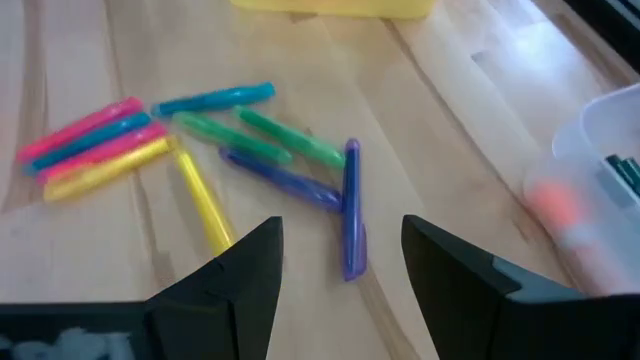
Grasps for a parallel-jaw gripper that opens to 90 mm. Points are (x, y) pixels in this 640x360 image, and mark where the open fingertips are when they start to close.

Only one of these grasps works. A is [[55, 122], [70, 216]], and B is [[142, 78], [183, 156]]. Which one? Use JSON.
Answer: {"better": "A", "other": "slips"}

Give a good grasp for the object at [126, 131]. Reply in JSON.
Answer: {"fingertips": [[92, 105], [132, 186]]}

